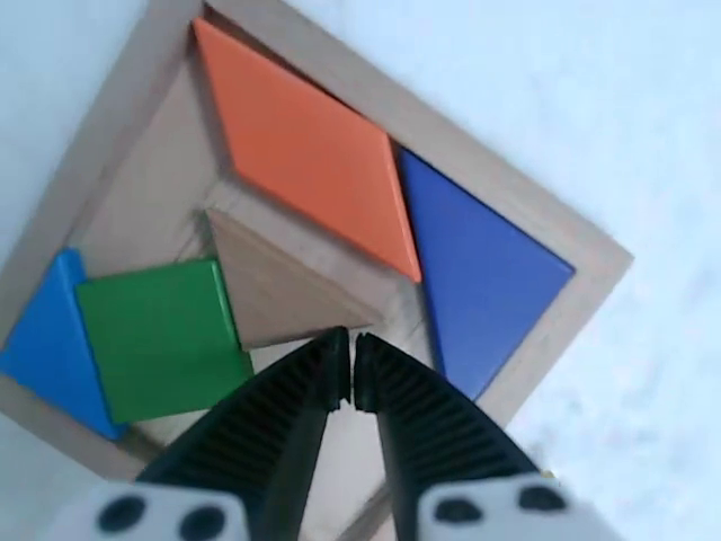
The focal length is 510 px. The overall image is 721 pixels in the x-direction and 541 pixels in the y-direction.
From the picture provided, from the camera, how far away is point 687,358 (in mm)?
128

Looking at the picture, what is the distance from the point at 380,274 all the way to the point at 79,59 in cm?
8.6

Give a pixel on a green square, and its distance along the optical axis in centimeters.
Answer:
(159, 338), 12.4 centimeters

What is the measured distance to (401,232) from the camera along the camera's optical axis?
0.116m

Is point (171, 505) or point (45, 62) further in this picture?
point (45, 62)

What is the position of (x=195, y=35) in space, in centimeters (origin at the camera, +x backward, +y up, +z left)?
(-11.3, 5.2, 3.9)

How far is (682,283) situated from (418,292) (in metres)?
0.064

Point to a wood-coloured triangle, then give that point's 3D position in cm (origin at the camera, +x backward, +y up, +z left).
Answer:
(282, 294), at (-12.2, -0.6, 2.2)

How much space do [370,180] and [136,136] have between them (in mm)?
55

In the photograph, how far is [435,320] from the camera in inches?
4.71

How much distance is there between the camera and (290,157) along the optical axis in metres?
0.114

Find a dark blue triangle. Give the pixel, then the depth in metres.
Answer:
[479,272], 0.117 metres

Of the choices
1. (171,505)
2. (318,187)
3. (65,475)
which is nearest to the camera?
(171,505)

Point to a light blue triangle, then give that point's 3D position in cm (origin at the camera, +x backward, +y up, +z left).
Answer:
[44, 349], at (-12.5, -1.9, 8.0)

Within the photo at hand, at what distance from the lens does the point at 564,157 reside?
0.120m

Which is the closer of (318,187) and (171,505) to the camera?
(171,505)

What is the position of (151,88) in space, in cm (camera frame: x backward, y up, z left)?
(-11.4, 4.1, 4.9)

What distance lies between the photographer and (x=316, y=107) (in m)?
0.112

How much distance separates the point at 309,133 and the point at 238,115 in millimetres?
16

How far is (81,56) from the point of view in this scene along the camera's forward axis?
0.118 meters

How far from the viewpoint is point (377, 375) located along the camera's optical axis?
107 mm
